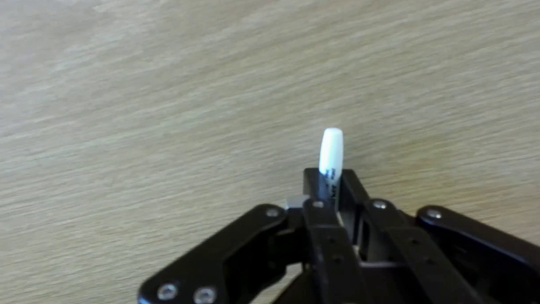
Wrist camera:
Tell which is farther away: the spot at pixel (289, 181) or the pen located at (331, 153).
That's the spot at pixel (289, 181).
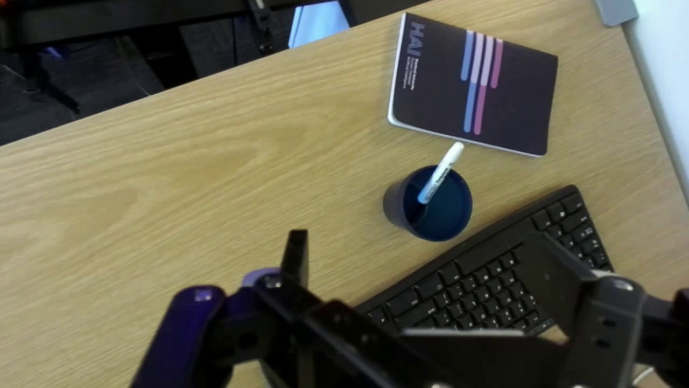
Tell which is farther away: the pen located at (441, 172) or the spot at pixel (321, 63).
That's the spot at pixel (321, 63).
